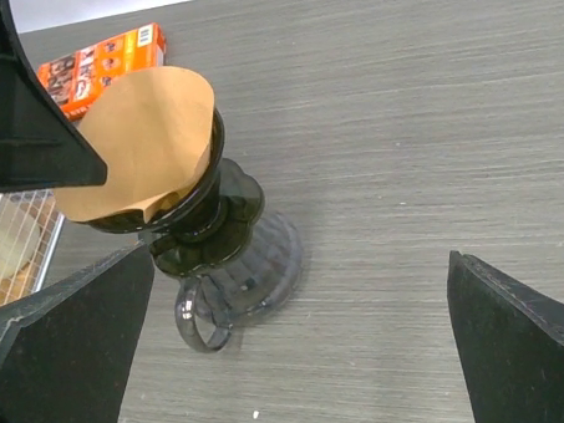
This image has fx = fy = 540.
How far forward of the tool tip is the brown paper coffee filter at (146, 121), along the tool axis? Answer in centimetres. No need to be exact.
16
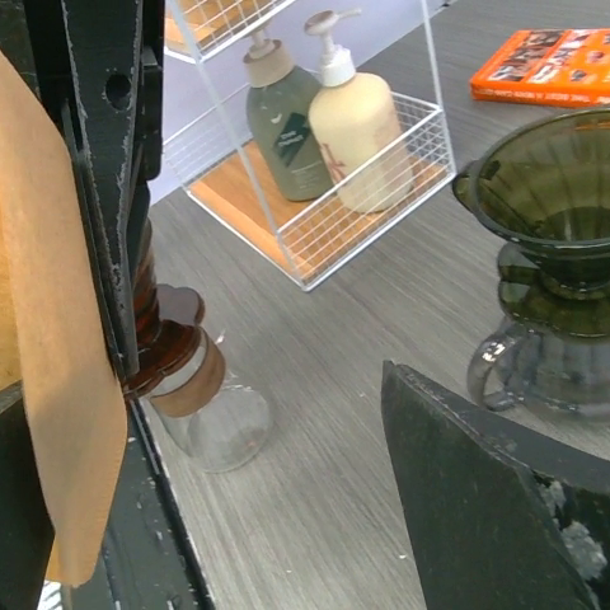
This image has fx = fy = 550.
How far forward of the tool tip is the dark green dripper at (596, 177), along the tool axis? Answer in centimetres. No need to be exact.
17
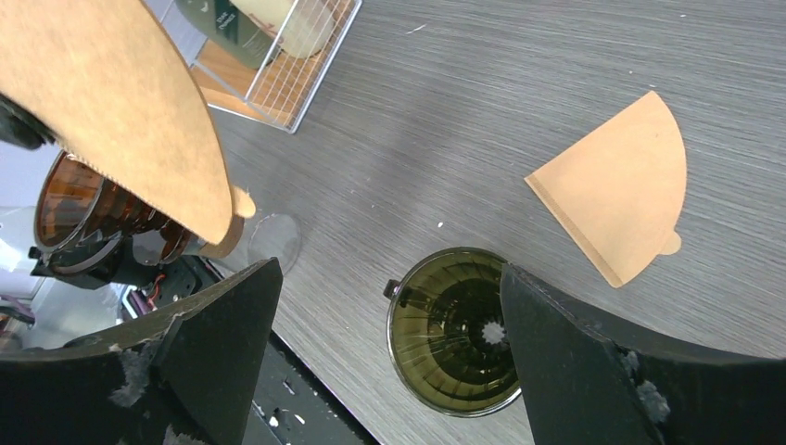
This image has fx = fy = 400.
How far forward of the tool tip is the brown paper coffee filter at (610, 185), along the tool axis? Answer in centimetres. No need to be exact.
14
